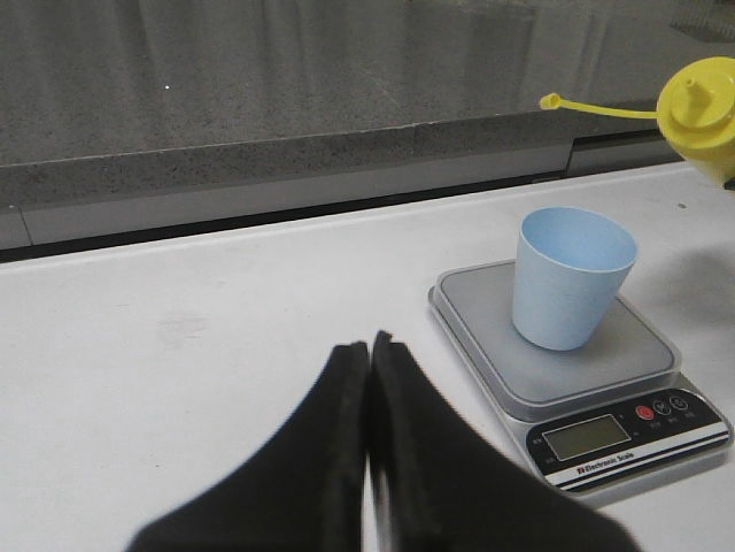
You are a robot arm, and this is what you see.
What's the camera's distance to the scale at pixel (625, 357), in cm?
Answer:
approximately 40.7 cm
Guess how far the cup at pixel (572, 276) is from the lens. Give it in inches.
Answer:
approximately 13.9 in
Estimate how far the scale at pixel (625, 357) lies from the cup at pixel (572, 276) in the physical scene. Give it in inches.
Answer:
approximately 3.9 in
